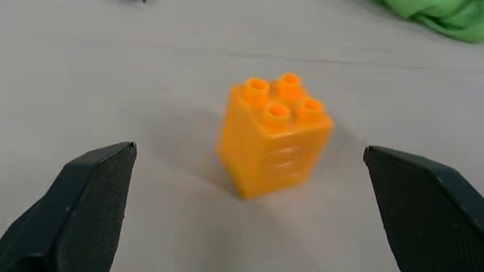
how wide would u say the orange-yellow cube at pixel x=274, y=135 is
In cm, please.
~5.4 cm
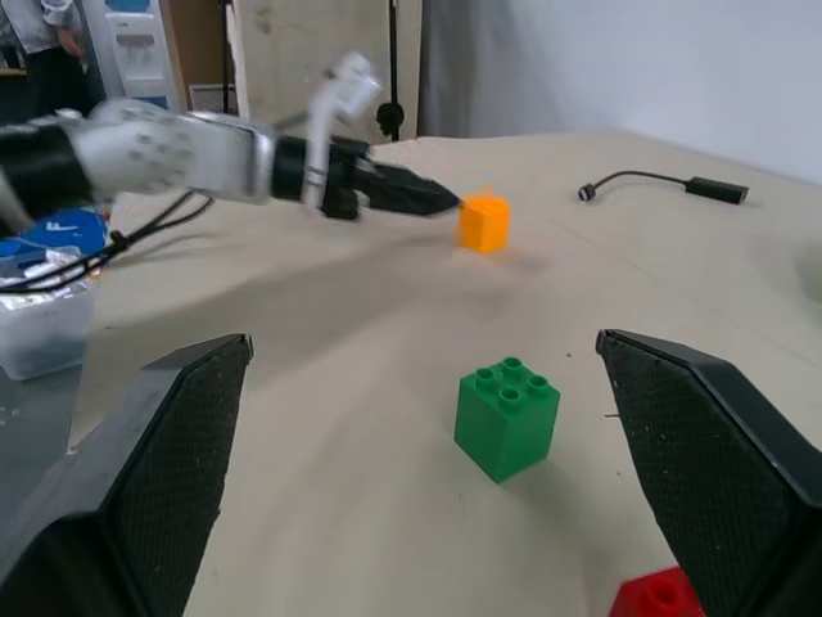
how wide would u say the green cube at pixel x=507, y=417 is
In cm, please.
~5.3 cm
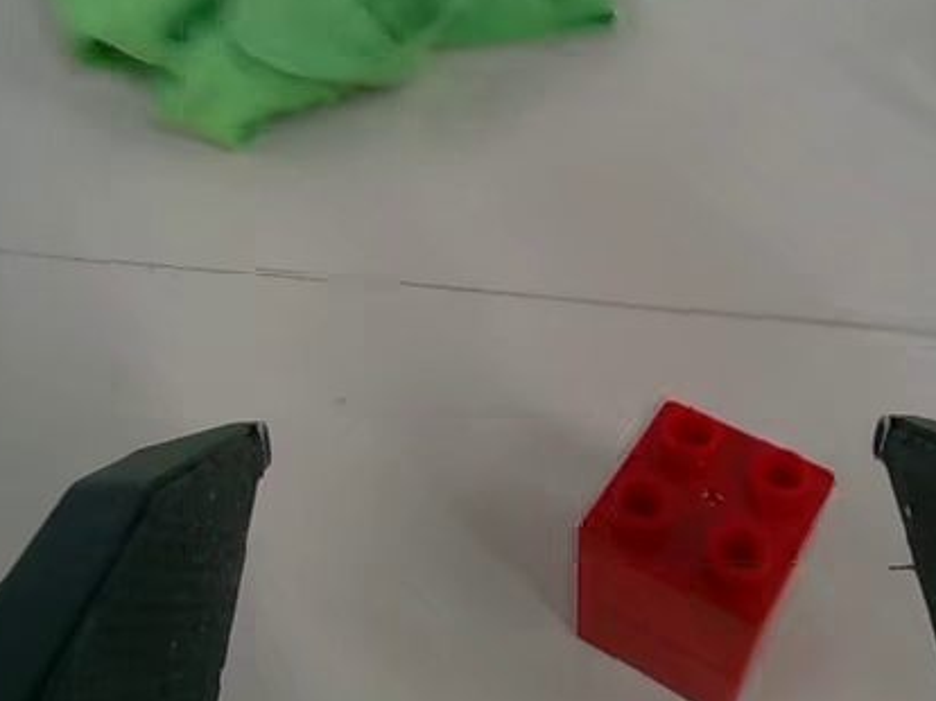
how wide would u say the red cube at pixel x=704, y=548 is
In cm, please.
~3.2 cm
